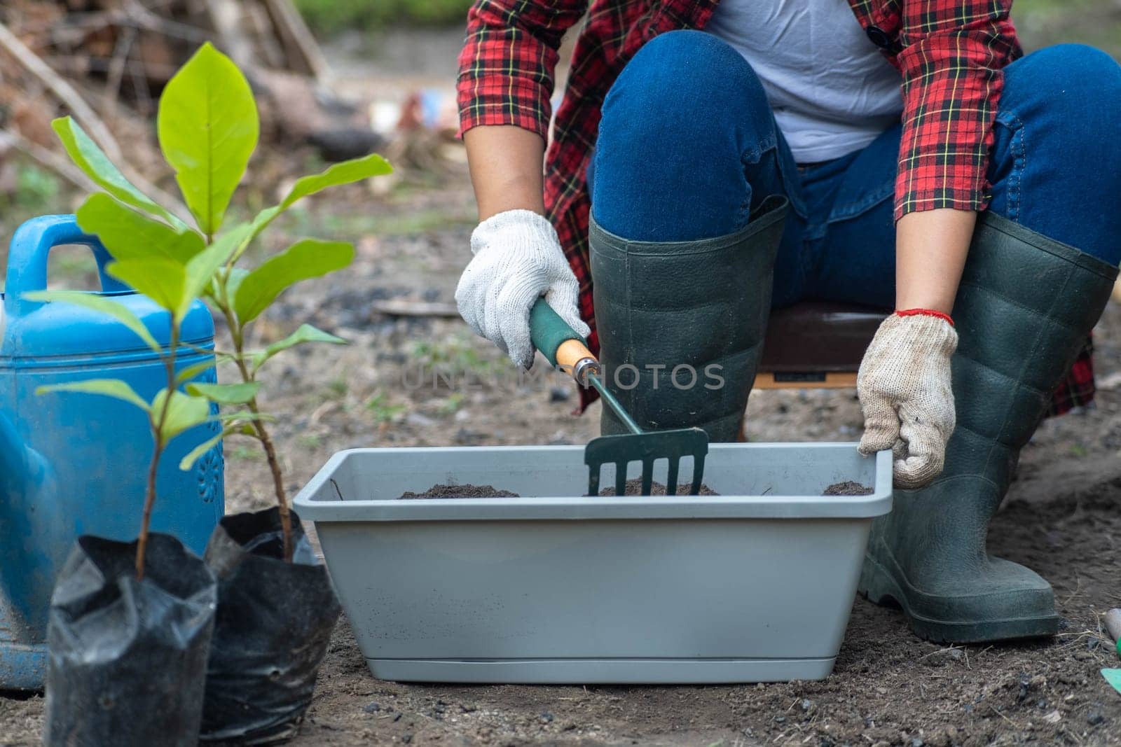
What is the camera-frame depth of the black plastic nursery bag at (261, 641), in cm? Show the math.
Edge pixels: (274, 507), (267, 746)
True span across the view ~ 18.8 cm
Apparent span = sqrt((274 - 267)**2 + (746 - 507)**2) = 239 px
Focal length ~ 3430 px
Distance = focal length * true span / apparent span = 3430 * 18.8 / 239 = 269.8 cm
